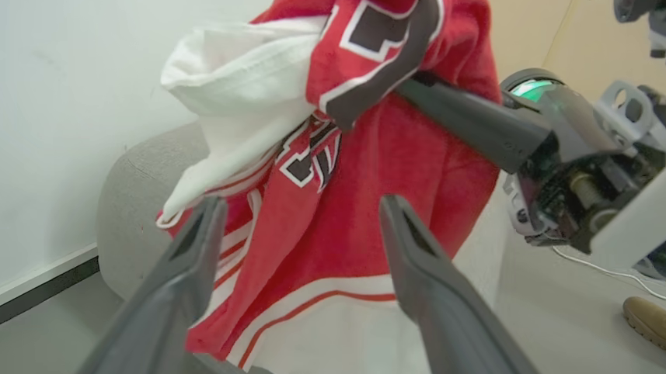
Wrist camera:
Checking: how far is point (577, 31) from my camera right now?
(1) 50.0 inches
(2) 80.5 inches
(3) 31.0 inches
1

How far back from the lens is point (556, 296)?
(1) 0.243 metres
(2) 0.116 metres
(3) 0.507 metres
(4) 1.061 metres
4

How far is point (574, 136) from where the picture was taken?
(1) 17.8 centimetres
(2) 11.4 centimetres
1

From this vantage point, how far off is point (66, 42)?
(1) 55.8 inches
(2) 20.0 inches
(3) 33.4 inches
2

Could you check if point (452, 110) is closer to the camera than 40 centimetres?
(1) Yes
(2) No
1

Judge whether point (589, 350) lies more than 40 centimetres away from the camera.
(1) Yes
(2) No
1

